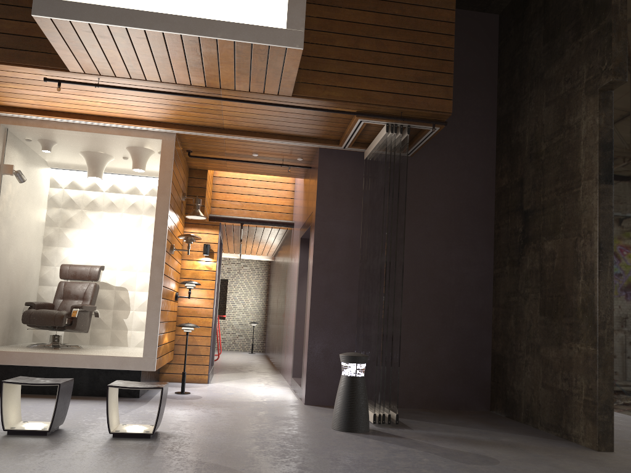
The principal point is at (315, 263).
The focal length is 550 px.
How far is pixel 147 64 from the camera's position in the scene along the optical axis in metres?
4.68

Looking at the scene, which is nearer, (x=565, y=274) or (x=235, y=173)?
(x=565, y=274)

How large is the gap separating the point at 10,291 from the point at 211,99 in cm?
356

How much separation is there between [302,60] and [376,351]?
2888 mm

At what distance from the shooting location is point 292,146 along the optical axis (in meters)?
6.65

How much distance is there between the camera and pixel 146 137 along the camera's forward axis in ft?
20.3

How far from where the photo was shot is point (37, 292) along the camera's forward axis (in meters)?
7.42

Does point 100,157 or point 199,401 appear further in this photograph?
point 100,157

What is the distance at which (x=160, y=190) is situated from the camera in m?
6.15

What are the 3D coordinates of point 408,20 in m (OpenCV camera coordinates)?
(0.92, -2.41, 5.40)

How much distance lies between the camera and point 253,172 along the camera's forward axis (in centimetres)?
795

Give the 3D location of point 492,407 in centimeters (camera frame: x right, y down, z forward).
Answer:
(212, 173, 655)

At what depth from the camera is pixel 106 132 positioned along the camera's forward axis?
613cm

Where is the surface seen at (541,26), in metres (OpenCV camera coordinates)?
(2.50, -2.62, 6.04)

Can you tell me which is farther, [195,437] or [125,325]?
[125,325]

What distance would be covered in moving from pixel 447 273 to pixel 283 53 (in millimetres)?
3493

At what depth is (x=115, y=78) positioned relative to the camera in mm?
4983

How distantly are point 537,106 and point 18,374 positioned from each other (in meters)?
6.38

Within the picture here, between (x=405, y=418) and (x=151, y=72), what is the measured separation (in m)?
4.20

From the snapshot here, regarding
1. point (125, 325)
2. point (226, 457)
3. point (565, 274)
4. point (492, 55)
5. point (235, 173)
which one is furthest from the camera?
point (235, 173)

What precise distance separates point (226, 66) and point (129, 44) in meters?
0.78

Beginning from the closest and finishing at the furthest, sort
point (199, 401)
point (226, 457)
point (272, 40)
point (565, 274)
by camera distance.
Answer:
1. point (226, 457)
2. point (272, 40)
3. point (565, 274)
4. point (199, 401)

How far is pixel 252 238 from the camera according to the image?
35.2 feet
